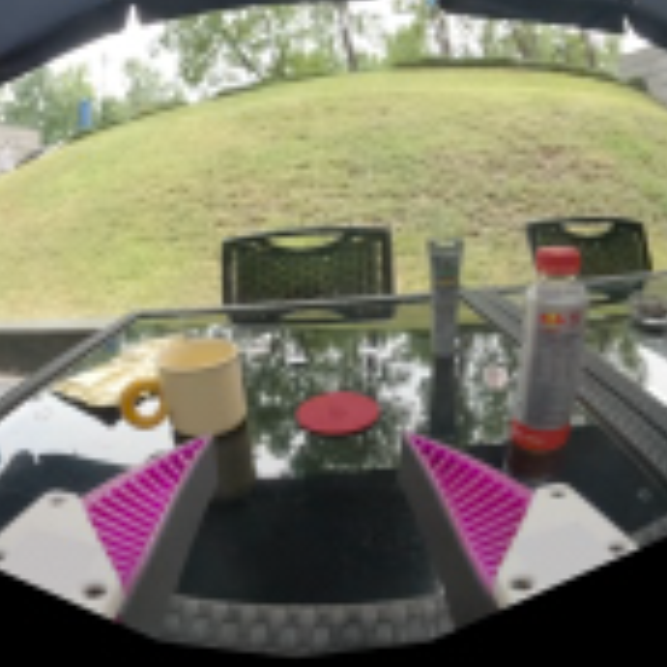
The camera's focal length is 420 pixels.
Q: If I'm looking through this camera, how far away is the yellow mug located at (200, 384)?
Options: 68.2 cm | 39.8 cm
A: 39.8 cm
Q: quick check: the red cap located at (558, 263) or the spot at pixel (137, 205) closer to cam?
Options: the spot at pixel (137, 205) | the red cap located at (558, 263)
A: the red cap located at (558, 263)
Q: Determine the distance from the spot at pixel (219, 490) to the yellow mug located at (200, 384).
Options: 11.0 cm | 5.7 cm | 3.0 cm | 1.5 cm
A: 11.0 cm
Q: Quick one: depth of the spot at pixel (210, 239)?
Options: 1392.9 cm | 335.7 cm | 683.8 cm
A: 335.7 cm
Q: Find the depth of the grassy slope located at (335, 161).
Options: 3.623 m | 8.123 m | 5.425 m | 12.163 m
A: 3.623 m
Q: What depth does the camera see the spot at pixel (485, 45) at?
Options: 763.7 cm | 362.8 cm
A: 362.8 cm
